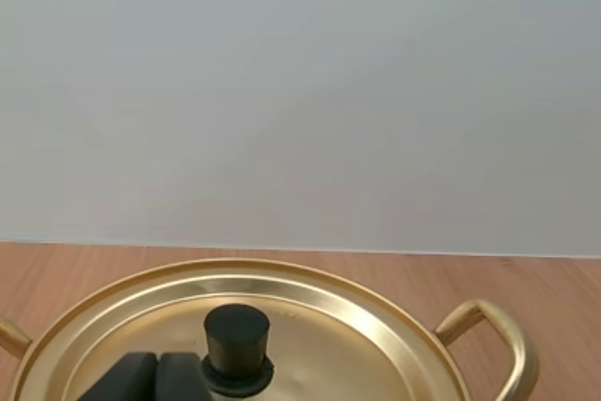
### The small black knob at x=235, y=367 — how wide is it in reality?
2.0 centimetres.

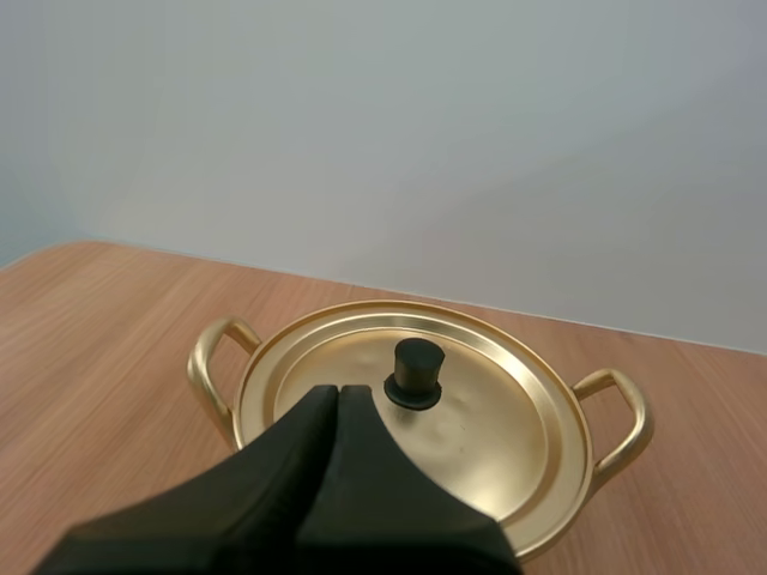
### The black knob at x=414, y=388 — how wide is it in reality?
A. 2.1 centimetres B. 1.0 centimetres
A

